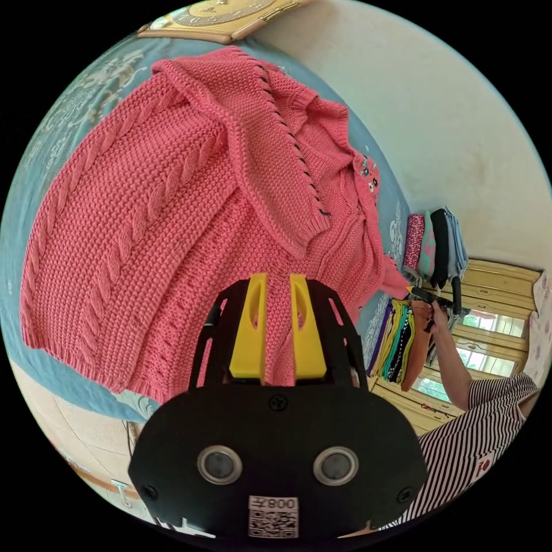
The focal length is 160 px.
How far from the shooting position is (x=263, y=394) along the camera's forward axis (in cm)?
4.9

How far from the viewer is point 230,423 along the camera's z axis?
40mm

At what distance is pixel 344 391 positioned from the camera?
0.05m

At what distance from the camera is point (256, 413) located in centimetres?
4.3

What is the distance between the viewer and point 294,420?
0.04 metres

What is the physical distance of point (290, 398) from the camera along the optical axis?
0.158 feet

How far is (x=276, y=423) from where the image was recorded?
0.134ft

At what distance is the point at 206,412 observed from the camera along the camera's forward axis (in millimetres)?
42

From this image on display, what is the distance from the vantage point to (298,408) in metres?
0.04
